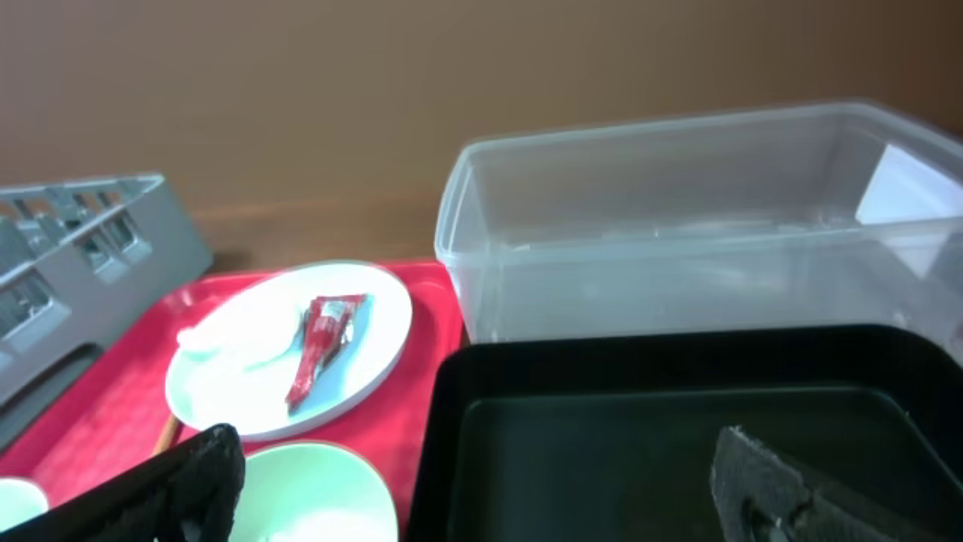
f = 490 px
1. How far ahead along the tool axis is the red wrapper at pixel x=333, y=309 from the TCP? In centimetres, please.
28.0cm.
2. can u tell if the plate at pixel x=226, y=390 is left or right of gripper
Left.
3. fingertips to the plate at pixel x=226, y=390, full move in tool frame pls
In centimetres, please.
18.4cm to the left, 15.5cm down and 21.1cm forward.
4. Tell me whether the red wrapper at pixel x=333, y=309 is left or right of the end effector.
Left.
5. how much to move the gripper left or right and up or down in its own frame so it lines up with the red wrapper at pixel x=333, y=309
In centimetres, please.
12.0cm to the left and 12.6cm down.
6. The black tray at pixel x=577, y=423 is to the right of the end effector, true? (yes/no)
Yes.
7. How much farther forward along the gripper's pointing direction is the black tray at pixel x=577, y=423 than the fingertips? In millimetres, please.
154mm.
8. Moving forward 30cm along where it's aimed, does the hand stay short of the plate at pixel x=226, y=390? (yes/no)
No.
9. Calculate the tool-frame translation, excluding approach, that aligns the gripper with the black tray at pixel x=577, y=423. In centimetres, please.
5.8cm to the right and 13.3cm down.
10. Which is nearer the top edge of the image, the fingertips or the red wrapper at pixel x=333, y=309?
The red wrapper at pixel x=333, y=309.
